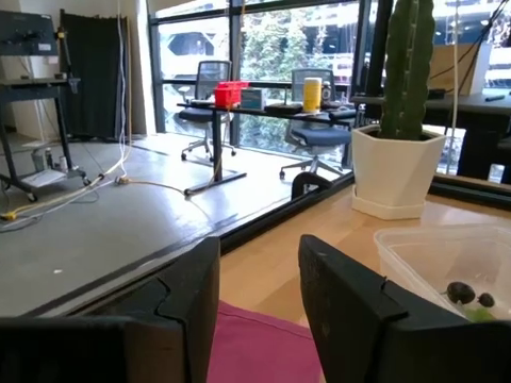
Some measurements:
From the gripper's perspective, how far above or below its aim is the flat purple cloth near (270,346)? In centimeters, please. 15.4 cm down
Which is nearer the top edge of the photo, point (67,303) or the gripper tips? The gripper tips
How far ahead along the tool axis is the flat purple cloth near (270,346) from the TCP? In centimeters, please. 12.2 cm
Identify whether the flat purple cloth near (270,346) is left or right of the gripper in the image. Right
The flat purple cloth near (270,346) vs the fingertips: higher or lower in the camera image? Lower
